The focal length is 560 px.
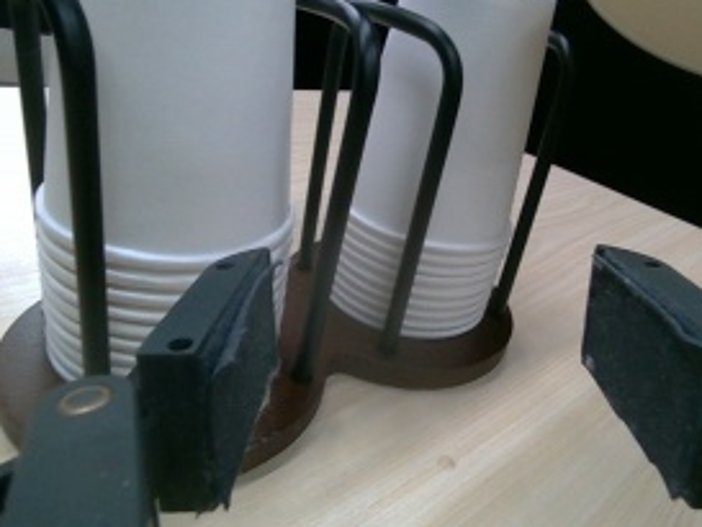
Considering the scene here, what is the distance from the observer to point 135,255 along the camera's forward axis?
0.146 metres

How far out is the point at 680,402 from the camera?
7.1 cm

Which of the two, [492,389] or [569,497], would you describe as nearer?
[569,497]

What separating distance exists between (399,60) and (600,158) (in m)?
0.537

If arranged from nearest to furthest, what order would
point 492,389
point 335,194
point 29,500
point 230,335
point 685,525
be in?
point 29,500 < point 230,335 < point 335,194 < point 685,525 < point 492,389

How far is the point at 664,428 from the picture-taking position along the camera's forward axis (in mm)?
75

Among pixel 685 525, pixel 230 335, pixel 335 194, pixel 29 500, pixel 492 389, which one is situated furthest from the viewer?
pixel 492 389

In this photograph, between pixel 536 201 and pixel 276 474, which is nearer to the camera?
pixel 276 474

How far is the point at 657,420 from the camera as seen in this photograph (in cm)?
7.7

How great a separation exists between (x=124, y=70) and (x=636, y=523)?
0.655 feet

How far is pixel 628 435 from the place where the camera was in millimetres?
213

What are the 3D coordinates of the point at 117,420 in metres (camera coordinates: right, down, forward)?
(-0.026, 0.017, 0.063)

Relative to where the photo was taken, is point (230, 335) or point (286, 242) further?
point (286, 242)

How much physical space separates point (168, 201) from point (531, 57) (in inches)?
5.12

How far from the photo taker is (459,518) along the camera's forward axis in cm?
16.9

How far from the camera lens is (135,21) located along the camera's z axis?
12.4cm

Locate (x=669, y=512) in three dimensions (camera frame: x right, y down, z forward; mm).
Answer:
(108, 84, 184)

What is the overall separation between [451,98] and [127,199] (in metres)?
0.097

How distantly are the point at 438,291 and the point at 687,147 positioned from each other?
488 mm

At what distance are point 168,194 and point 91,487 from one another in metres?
0.099

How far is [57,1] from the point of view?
0.107 m

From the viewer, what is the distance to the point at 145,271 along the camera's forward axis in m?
0.148

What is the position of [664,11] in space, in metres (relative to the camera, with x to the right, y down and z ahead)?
(0.101, -0.081, 0.171)
